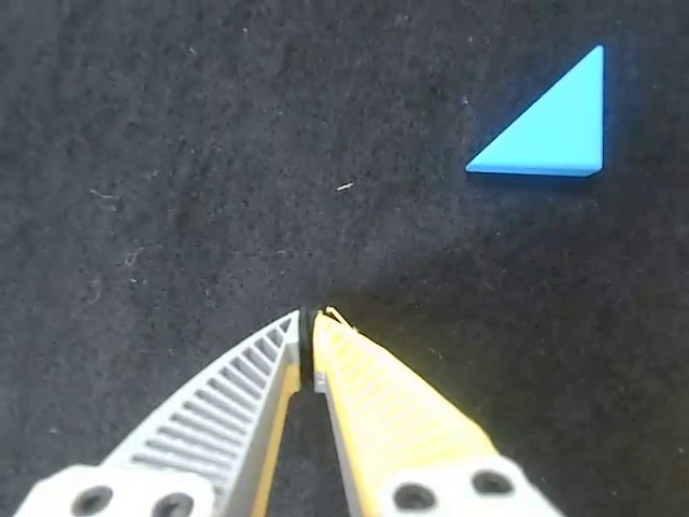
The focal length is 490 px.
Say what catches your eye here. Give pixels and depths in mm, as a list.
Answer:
- light blue triangle (549, 124): 127 mm

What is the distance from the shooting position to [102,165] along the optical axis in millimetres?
134

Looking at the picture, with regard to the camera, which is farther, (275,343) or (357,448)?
(275,343)

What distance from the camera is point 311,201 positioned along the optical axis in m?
0.135

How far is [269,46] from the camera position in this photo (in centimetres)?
13.4

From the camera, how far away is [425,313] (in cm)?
13.5

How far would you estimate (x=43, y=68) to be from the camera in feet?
0.440

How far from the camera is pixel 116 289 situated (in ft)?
0.442

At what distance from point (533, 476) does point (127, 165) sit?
14.1cm

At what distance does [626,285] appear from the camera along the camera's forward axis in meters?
0.136

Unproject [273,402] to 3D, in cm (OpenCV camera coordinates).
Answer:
(-1.2, 3.0, 10.0)

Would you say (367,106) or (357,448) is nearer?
(357,448)

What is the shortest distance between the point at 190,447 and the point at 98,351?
6.7cm

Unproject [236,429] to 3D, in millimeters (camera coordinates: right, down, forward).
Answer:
(-17, 31, 87)

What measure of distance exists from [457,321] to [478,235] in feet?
0.080

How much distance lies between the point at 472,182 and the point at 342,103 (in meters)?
0.042

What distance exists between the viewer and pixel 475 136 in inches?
5.31
